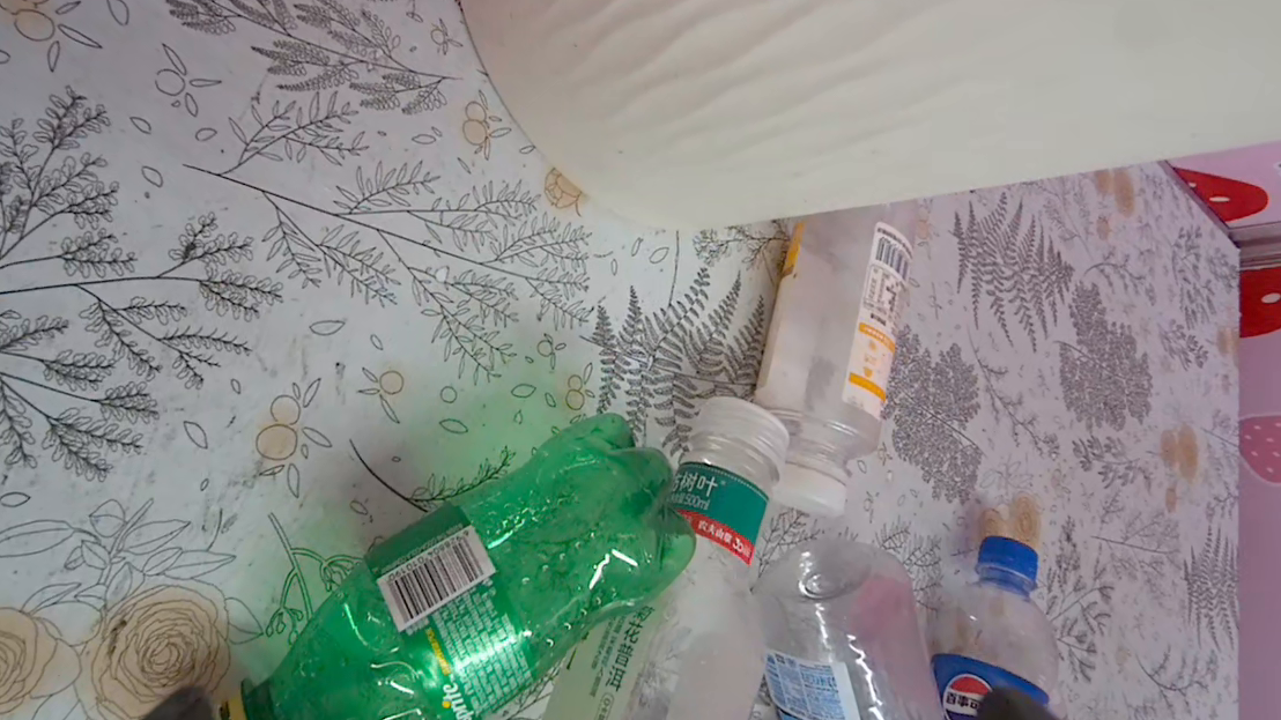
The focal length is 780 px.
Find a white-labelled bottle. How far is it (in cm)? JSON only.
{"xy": [839, 296], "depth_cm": 35.8}
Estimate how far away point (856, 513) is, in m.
0.425
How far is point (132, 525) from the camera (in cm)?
23.4
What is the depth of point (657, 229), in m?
0.361
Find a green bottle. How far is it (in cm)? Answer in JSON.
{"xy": [478, 594], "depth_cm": 23.1}
